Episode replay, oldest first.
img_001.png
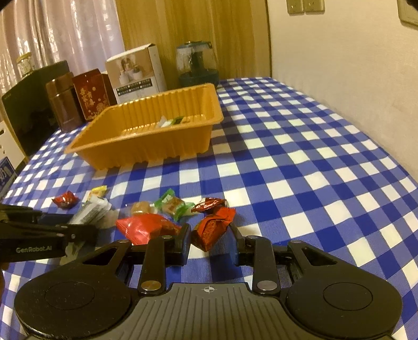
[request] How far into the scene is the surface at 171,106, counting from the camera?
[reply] 0.435 m
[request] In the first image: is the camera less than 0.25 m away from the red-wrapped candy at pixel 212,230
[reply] yes
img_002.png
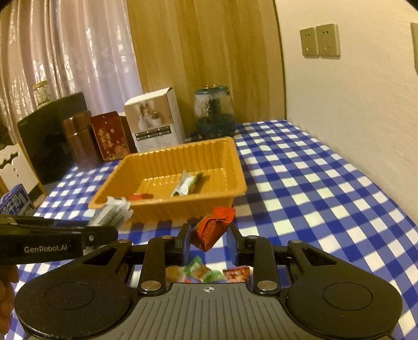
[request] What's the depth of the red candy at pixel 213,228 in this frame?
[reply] 0.139 m
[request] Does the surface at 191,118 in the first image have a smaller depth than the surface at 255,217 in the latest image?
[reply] no
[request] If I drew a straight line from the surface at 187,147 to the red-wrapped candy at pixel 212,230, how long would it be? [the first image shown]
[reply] 0.189 m
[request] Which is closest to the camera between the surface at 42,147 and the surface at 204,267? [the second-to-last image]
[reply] the surface at 204,267
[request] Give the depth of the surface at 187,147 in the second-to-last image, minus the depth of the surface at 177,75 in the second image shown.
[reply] -0.305 m
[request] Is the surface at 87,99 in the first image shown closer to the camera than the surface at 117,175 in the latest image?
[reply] no
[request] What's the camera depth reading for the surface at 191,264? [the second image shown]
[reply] 0.238 m
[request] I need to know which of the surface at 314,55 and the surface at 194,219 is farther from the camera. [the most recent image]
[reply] the surface at 314,55
